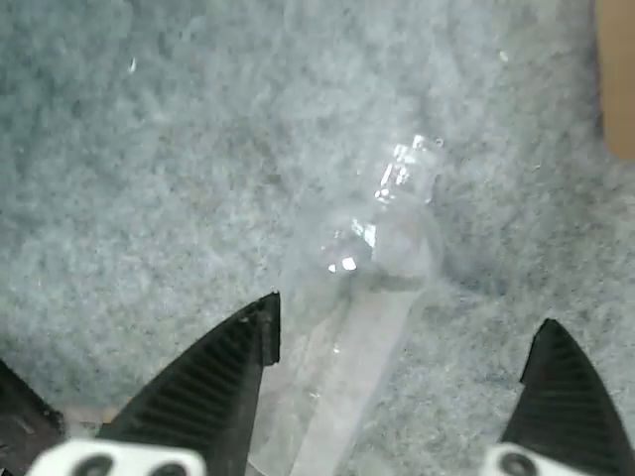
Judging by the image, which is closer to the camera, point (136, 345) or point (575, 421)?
point (575, 421)

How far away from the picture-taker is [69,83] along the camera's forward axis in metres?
0.132

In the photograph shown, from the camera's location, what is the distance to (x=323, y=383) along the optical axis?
0.582ft

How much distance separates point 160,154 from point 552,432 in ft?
0.416

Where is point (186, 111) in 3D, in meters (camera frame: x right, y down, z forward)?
(-0.043, -0.039, 0.136)

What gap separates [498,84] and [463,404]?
12.4cm

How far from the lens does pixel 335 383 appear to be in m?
0.178

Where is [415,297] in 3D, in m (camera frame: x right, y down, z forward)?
(0.032, 0.022, 0.163)

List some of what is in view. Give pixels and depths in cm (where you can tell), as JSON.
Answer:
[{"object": "clear bottle", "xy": [368, 289]}, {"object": "cardboard box", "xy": [619, 79], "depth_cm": 12.8}]

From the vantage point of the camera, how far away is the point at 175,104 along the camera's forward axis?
0.135 metres

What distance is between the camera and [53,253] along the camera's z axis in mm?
155

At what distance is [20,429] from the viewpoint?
180 millimetres

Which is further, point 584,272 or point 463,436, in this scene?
point 463,436

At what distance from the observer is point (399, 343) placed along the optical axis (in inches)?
6.73

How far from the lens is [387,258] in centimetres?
15.6

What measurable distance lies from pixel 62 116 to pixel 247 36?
0.203 ft

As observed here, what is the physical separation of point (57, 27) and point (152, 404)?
0.108 m
